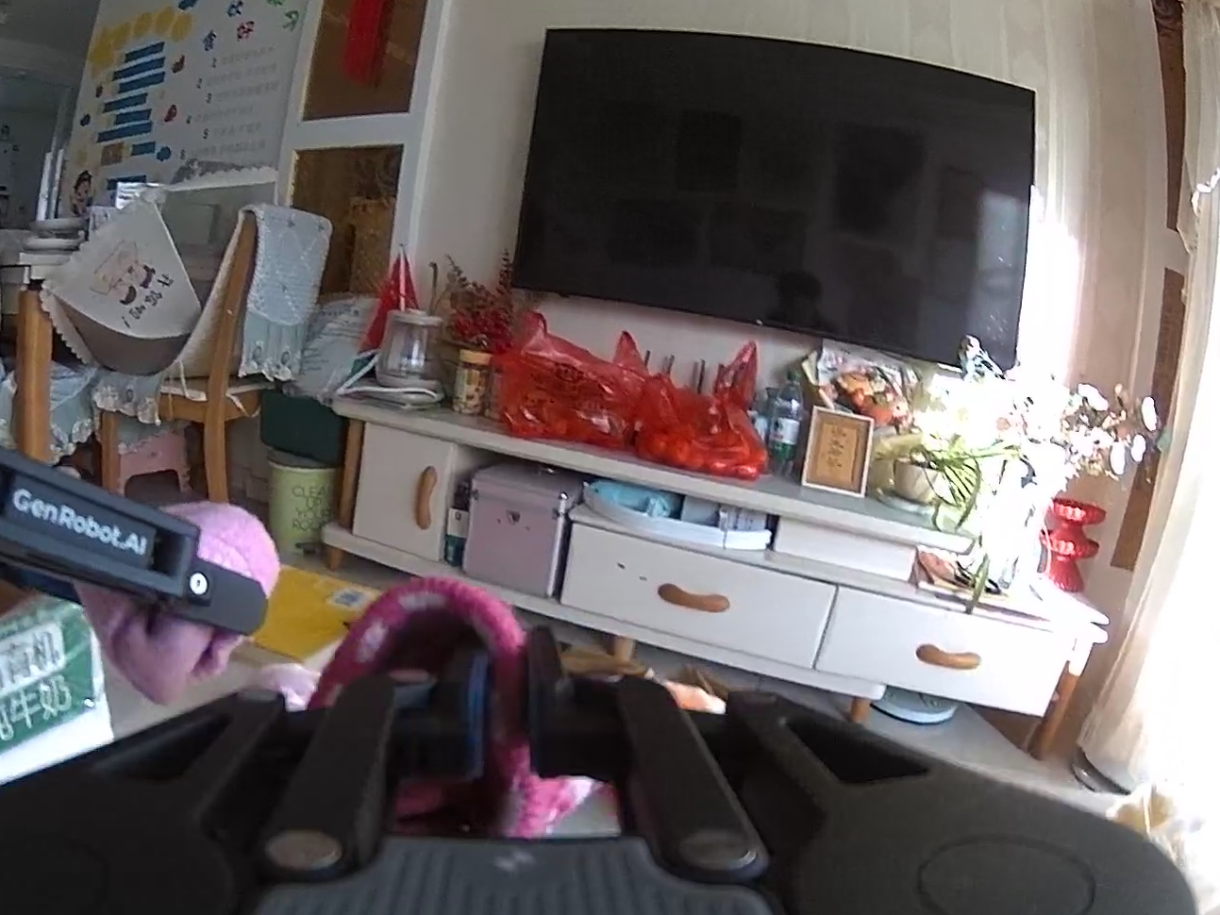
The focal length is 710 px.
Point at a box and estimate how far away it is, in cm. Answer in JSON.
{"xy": [518, 503], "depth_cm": 147.5}
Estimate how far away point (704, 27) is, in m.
1.440
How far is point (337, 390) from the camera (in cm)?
174.8
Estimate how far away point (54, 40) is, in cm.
325.5
